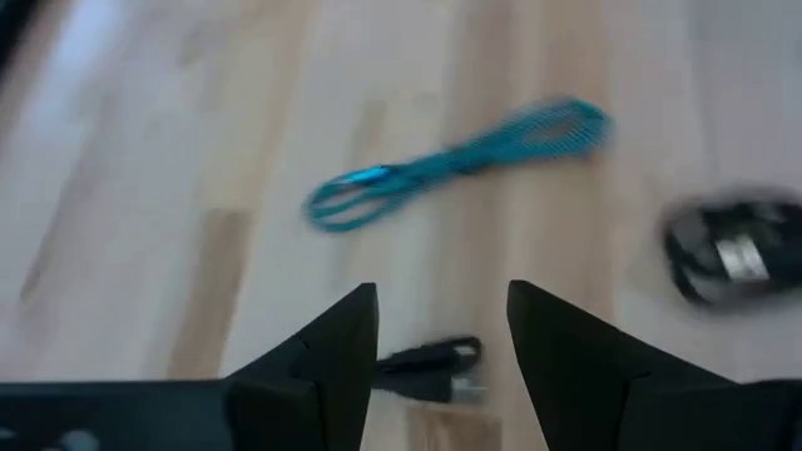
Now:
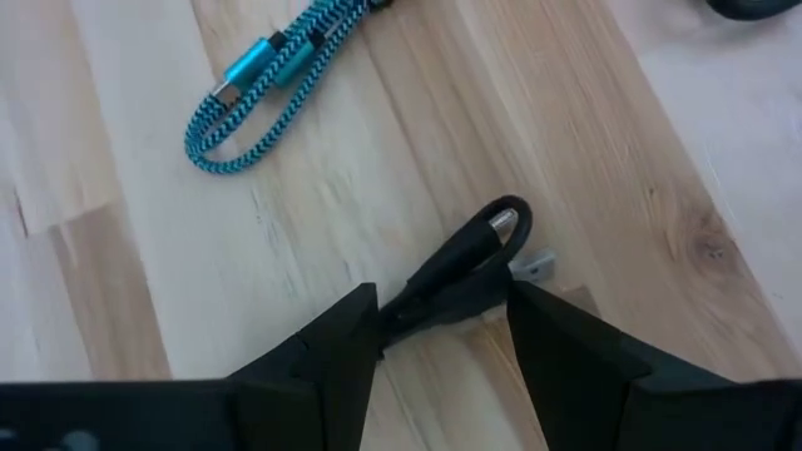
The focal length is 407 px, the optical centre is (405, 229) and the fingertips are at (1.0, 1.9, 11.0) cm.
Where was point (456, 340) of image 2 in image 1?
[401, 409]
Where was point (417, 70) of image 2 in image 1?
[473, 221]
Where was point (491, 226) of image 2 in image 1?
[455, 351]
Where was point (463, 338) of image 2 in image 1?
[405, 410]
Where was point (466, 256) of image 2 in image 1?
[428, 363]
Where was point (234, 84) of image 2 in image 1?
[354, 183]
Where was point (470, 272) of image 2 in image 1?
[429, 370]
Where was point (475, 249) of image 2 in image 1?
[434, 362]
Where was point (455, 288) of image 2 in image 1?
[415, 376]
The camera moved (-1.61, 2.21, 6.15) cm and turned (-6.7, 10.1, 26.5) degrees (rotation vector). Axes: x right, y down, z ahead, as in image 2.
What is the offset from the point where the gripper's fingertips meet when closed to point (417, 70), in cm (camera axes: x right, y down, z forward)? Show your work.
Match in image 1: (473, 221)
Lens distortion: small
With the camera's turn undone = (473, 221) rotated by (6.7, -10.1, -26.5) degrees = (382, 162)
Shift in y = 162 - 70 = 92 px
Pixels from centre = 162 - 229 = -67 px
Depth = (focal length · move down - pixels from centre · move ahead) / shift = (407 · 2.21 - (-67) · 6.15) / 92 = (899.47 - (-412.05)) / 92 = 1311.52 / 92 = 14.3 cm
Right of the camera = (x - centre x) · depth / focal length = (417 - 405) · 14.3 / 407 = 0.4 cm
Down from the camera = (y - centre y) · depth / focal length = (70 - 229) · 14.3 / 407 = -5.6 cm
Offset = (right, down, depth) - fingertips = (0.4, -5.6, 14.3) - (1.0, 1.9, 11.0) = (-0.6, -7.5, 3.3) cm
Between the fingers? no
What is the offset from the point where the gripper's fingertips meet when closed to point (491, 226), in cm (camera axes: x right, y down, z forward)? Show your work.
Match in image 1: (455, 351)
Lens distortion: small
With the camera's turn undone = (455, 351) rotated by (6.7, -10.1, -26.5) degrees = (422, 283)
Shift in x = 422 - 491 = -69 px
Pixels from centre = 422 - 405 = 17 px
Depth = (focal length · move right - pixels from centre · move ahead) / shift = (407 · (-1.61) - 17 · 6.15) / (-69) = (-655.27 - 104.55) / (-69) = -759.82 / (-69) = 11.0 cm
Right of the camera = (x - centre x) · depth / focal length = (491 - 405) · 11.0 / 407 = 2.3 cm
Down from the camera = (y - centre y) · depth / focal length = (226 - 229) · 11.0 / 407 = -0.1 cm
Offset = (right, down, depth) - fingertips = (2.3, -0.1, 11.0) - (1.0, 1.9, 11.0) = (1.3, -2.0, 0.0) cm
Between the fingers? no
